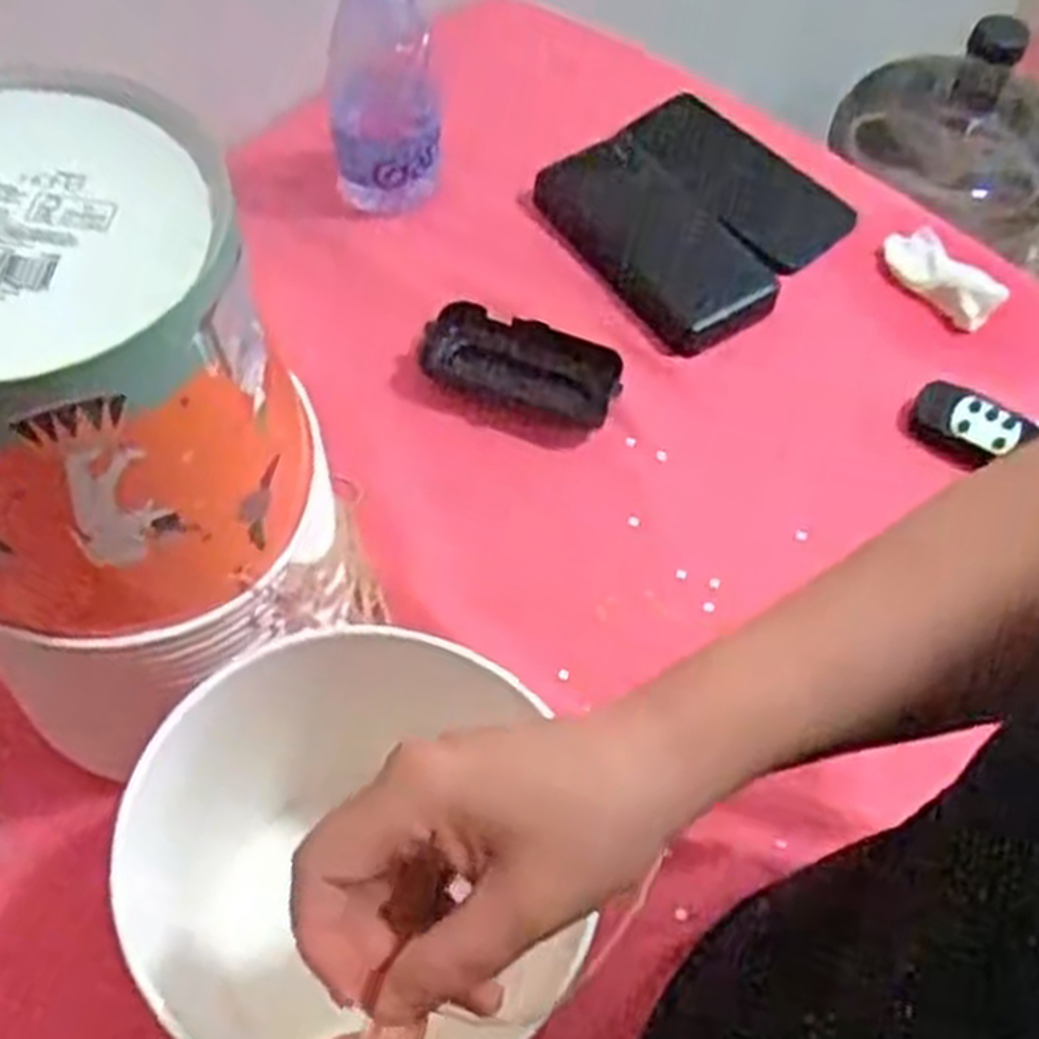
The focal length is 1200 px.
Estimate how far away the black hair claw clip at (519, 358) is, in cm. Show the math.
Edge pixels: (422, 332), (618, 394)
Real size: about 11.7 cm
Apparent size = sqrt((618 - 422)^2 + (394 - 332)^2) = 206 px
Distance from the camera = focal length * real size / apparent size = 1200 * 11.7 / 206 = 68.2 cm
